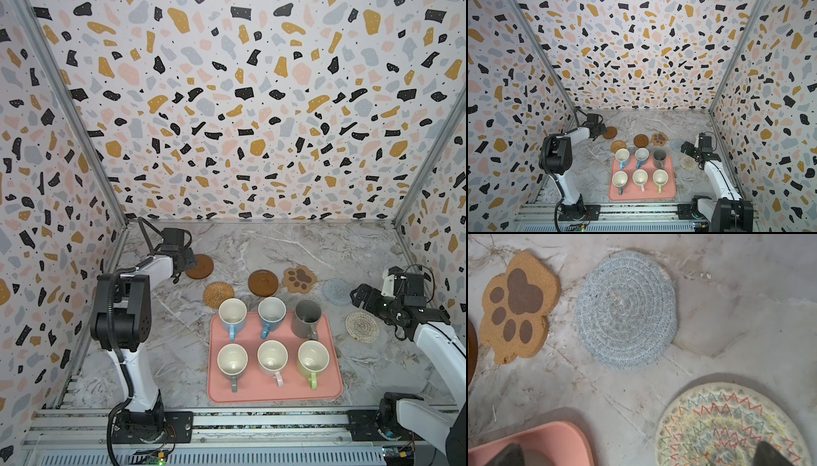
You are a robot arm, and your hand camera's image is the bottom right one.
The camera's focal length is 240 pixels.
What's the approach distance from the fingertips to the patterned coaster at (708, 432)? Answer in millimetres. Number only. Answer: 64
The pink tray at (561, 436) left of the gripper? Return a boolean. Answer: true
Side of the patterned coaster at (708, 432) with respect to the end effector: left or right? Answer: right
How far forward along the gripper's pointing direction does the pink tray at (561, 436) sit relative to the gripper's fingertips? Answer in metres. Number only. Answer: 0.095
